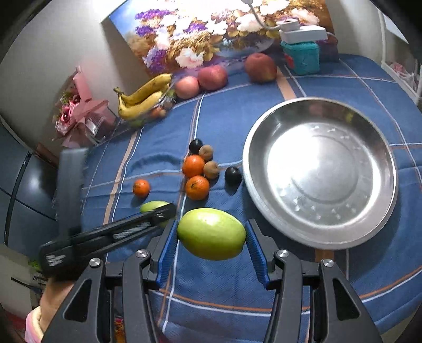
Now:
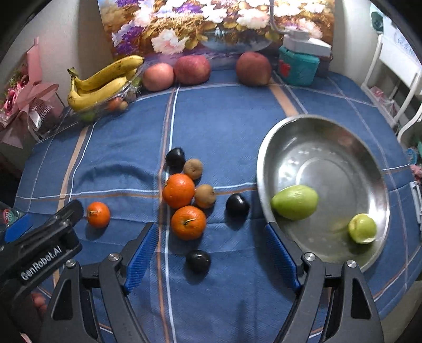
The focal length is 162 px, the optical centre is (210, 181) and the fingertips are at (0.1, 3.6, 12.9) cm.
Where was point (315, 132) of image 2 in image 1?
[311, 113]
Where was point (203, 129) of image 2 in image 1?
[219, 124]
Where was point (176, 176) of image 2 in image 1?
[191, 157]
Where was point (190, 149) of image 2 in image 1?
[208, 140]
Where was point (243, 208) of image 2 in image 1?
[237, 178]
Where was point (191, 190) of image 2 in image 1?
[199, 165]
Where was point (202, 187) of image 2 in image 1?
[208, 163]
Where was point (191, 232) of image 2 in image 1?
[195, 192]
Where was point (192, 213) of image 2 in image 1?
[198, 179]
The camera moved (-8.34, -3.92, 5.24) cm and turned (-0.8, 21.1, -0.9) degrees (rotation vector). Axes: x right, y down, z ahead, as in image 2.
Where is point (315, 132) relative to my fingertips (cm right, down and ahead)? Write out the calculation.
Match in image 1: (311, 113)
Lens distortion: noticeable, but triangulation still works here
With the camera's turn undone = (311, 113) rotated by (0.8, -21.1, 0.9) degrees = (242, 121)
Disparity in x = 242 - 315 = -73 px
Pixels from centre = 242 - 210 = 32 px
Depth = (focal length * move right - pixels from centre * move ahead) / disparity = (162 * (-8.34) - 32 * 5.24) / (-73) = (-1351.08 - 167.68) / (-73) = -1518.76 / (-73) = 20.8 cm
Right of the camera ~ 16.4 cm
Down from the camera ~ -7.7 cm
From the fingertips = (right, down, depth) - fingertips = (16.4, -7.7, 20.8) - (0.1, 3.6, 12.9) = (16.3, -11.3, 7.9) cm
Is that point where the fingertips would close? no
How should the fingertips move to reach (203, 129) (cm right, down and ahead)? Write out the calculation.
Match in image 1: (219, 124)
Lens distortion: small
With the camera's turn undone = (219, 124) rotated by (0.8, -21.1, 0.9) degrees = (158, 118)
Disparity in x = 158 - 203 = -45 px
Pixels from centre = 158 - 210 = -52 px
Depth = (focal length * move right - pixels from centre * move ahead) / disparity = (162 * (-8.34) - (-52) * 5.24) / (-45) = (-1351.08 - (-272.48)) / (-45) = -1078.6 / (-45) = 24.0 cm
Right of the camera ~ -1.0 cm
Down from the camera ~ -8.0 cm
From the fingertips = (right, down, depth) - fingertips = (-1.0, -8.0, 24.0) - (0.1, 3.6, 12.9) = (-1.1, -11.6, 11.1) cm
Is that point where the fingertips would close? no
